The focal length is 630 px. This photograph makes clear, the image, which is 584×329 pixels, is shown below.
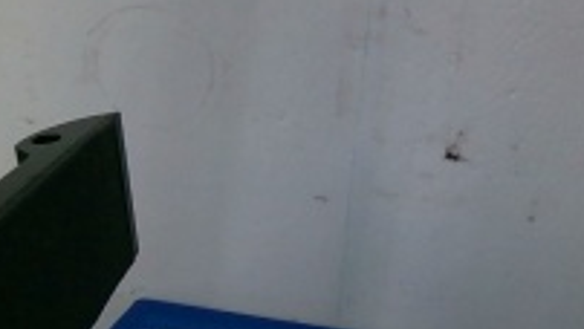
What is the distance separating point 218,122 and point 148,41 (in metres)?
0.04

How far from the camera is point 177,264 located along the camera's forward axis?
0.936ft

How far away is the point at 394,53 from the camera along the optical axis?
0.24 metres

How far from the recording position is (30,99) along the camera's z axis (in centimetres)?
27.7

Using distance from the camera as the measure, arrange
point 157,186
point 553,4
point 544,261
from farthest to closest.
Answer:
1. point 157,186
2. point 544,261
3. point 553,4

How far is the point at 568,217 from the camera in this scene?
24.9cm

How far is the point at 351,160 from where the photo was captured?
25.9cm

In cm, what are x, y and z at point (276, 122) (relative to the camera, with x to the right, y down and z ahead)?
(-0.6, -1.8, 26.0)

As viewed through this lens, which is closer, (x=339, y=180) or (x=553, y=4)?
(x=553, y=4)

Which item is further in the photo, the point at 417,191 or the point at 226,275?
the point at 226,275

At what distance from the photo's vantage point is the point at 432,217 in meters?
0.26

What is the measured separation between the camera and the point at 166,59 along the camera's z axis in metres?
0.26

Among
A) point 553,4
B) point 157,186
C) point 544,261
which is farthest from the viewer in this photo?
point 157,186

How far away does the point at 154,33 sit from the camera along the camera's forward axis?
0.26 m

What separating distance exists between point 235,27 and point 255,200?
73 mm

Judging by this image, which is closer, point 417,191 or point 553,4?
point 553,4

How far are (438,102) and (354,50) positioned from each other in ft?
0.13

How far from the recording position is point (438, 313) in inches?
10.63

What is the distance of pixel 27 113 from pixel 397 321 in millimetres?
182

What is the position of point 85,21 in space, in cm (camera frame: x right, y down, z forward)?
(-8.3, -5.9, 26.4)

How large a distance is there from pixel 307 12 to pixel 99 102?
0.10m

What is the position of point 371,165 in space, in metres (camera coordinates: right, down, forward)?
(0.033, 0.000, 0.258)

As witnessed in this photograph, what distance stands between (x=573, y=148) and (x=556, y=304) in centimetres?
6.9
